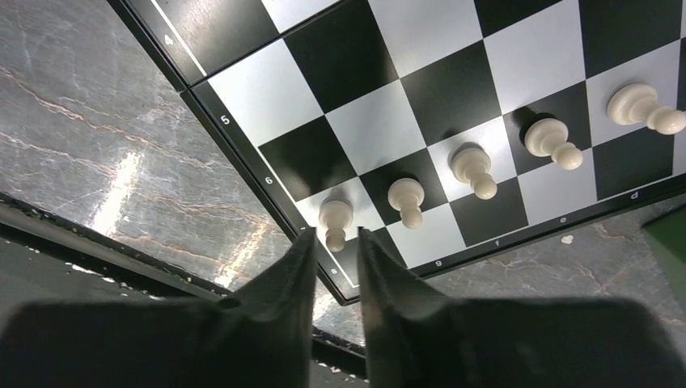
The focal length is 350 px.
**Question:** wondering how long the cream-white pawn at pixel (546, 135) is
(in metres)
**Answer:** 0.022 metres

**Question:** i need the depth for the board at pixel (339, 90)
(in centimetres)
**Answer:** 13.2 centimetres

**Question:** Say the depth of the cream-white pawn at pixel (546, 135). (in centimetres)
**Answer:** 13.5 centimetres

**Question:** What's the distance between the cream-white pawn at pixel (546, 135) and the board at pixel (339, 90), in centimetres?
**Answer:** 8.2 centimetres

